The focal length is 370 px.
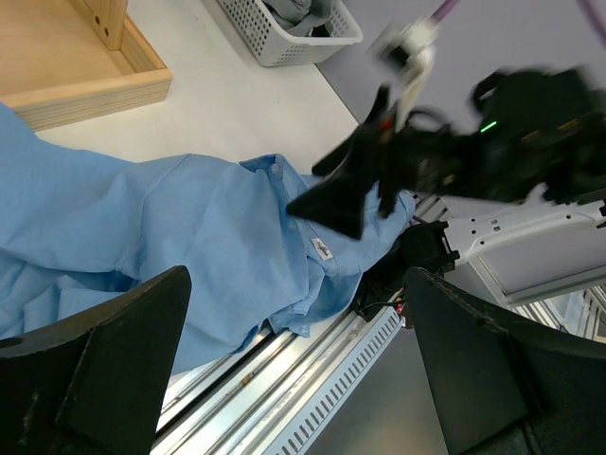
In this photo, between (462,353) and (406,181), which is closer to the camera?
(462,353)

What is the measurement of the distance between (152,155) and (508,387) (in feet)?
1.70

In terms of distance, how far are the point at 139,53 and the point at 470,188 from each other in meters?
0.48

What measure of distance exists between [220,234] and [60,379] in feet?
1.04

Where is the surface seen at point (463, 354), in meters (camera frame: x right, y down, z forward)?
(0.043, 0.034, 0.099)

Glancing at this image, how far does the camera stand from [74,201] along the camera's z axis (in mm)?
389

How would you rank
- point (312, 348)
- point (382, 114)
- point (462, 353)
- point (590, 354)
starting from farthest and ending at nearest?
point (312, 348)
point (382, 114)
point (462, 353)
point (590, 354)

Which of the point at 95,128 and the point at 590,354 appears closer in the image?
the point at 590,354

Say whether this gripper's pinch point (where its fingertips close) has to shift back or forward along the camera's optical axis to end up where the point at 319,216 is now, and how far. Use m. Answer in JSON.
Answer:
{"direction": "forward", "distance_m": 0.190}

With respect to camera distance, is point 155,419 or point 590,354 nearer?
point 590,354

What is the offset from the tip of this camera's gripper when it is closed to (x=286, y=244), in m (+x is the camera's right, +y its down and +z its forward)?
(-0.018, -0.005, 0.264)

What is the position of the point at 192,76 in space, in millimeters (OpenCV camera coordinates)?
(-185, -257, 609)

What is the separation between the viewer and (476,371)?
9.2cm

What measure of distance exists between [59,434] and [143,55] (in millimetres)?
564

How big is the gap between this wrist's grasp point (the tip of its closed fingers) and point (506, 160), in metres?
0.20

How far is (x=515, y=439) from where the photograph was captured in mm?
77

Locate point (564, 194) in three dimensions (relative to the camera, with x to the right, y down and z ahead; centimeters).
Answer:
(21.3, -3.0, 29.9)

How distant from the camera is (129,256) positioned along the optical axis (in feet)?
1.21

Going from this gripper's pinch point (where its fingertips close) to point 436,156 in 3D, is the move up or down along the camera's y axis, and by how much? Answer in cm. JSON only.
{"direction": "up", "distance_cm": 7.9}

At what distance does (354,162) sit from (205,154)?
32.9 centimetres

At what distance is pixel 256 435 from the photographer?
427 mm

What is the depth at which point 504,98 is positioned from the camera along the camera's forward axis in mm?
237

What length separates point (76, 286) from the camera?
0.35 meters

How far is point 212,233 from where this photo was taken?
37.9cm

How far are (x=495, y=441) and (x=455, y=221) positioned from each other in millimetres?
481

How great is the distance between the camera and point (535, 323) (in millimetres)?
91

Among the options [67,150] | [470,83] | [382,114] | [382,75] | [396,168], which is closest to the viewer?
[396,168]
